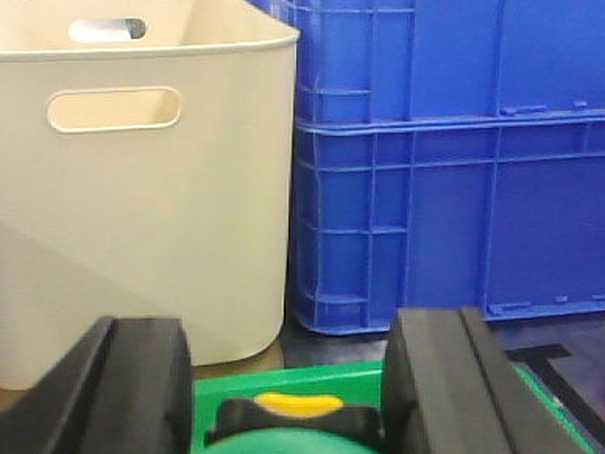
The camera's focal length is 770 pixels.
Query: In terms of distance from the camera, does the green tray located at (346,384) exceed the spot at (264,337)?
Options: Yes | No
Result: No
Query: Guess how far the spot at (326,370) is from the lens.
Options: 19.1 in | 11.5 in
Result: 19.1 in
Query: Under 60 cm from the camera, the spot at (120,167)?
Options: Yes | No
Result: Yes
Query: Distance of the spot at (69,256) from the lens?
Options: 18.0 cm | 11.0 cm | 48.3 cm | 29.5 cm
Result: 48.3 cm
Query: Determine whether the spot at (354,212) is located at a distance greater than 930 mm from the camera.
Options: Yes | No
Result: No
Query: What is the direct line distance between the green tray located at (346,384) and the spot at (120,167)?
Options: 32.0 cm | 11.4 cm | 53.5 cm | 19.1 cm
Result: 19.1 cm
